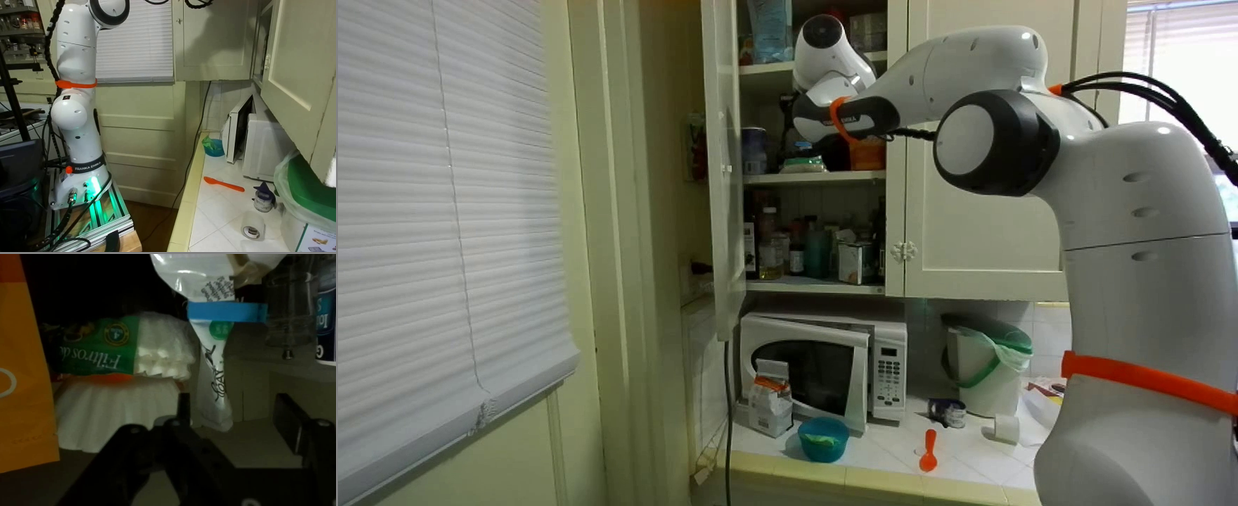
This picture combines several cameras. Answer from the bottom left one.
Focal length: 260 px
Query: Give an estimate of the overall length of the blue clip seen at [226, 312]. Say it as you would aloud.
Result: six centimetres
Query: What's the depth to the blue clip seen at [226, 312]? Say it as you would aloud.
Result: nineteen centimetres
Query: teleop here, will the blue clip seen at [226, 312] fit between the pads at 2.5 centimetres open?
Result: yes
